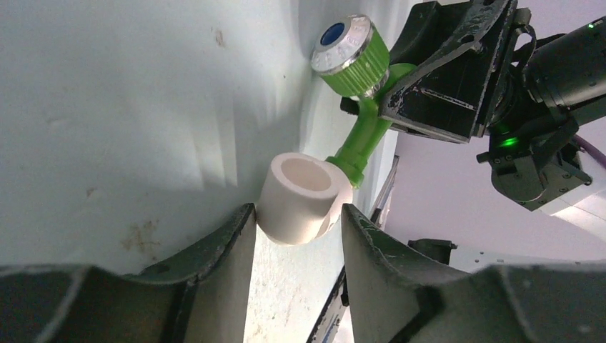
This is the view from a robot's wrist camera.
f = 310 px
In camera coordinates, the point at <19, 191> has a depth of 0.063 m.
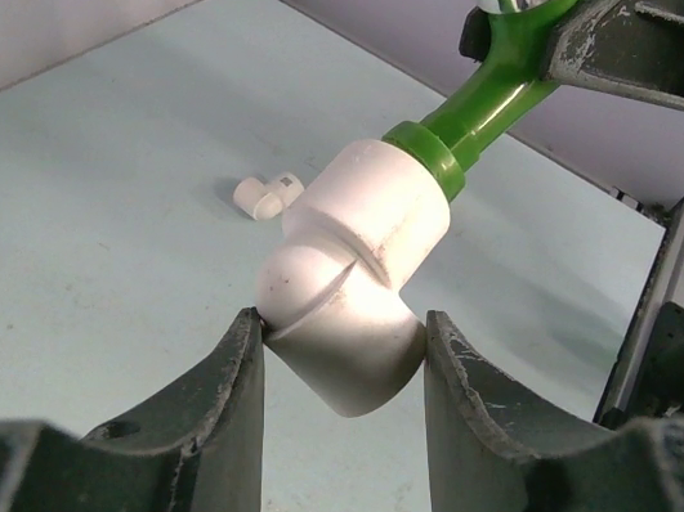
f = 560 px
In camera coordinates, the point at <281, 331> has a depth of 0.129 m.
